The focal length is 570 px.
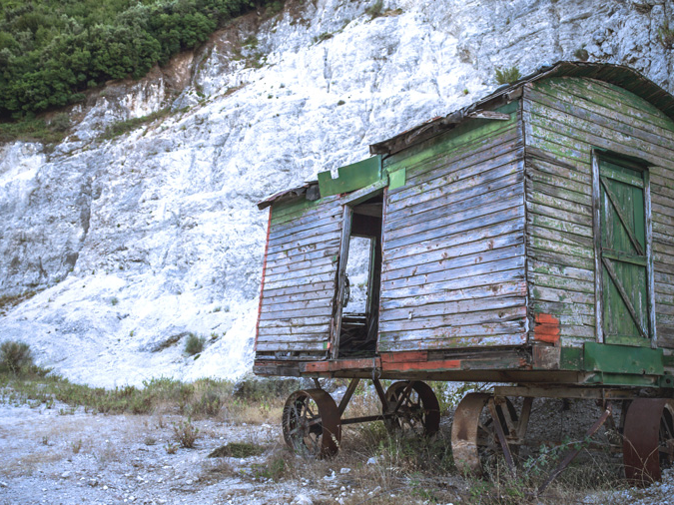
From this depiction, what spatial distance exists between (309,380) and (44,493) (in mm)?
9202

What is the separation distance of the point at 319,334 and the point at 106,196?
71.1ft

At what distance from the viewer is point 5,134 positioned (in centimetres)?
3072

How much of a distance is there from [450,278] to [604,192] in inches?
80.5

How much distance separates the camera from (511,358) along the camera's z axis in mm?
5839

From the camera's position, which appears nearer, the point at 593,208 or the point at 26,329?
the point at 593,208

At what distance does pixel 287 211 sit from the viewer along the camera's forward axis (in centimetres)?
1008

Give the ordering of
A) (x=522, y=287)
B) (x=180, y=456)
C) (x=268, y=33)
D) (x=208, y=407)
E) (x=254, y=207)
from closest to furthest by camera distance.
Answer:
(x=522, y=287)
(x=180, y=456)
(x=208, y=407)
(x=254, y=207)
(x=268, y=33)

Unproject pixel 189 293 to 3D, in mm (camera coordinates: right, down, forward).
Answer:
(-5751, 1612, 22325)

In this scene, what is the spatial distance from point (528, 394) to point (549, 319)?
1016mm

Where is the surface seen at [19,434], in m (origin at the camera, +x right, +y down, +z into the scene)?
(-5.32, 3.05, 9.59)

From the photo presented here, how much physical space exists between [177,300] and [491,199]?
18.0 metres

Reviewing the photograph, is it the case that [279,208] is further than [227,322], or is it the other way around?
[227,322]

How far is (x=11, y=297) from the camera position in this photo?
2600 cm

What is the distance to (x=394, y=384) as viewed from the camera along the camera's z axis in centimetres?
976

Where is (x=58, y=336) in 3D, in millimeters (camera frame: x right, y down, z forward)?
(-10478, 3173, 21546)

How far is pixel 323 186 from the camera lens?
918cm

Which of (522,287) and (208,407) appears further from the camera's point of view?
(208,407)

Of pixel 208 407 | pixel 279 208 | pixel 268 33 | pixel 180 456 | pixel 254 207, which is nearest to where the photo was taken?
pixel 180 456

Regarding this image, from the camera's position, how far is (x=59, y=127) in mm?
30193

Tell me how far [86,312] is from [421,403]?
1704 cm

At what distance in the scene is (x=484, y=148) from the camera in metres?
6.66

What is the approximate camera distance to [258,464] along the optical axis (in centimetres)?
793
